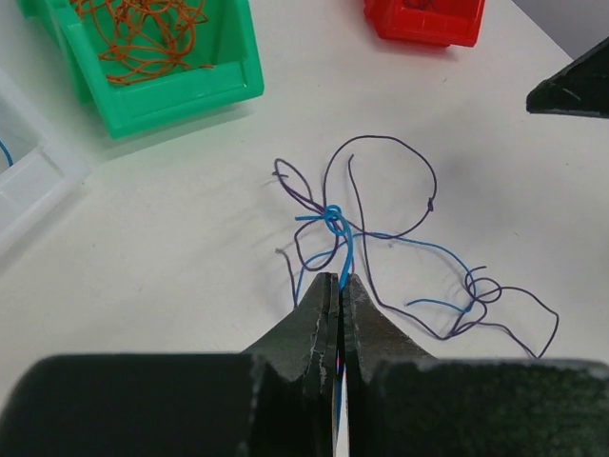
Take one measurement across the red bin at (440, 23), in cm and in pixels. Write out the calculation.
Physical size ≈ 12.4 cm
Edges: (372, 23), (480, 23)
Size in pixels = 480 − 372 = 108 px
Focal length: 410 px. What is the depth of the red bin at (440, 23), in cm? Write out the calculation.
Depth = focal length × physical size / size in pixels = 410 × 12.4 / 108 = 47.1 cm
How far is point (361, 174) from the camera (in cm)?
36.1
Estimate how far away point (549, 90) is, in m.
0.252
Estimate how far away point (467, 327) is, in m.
0.326
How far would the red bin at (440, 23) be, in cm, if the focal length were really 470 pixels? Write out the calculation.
Depth = focal length × physical size / size in pixels = 470 × 12.4 / 108 = 54.0 cm
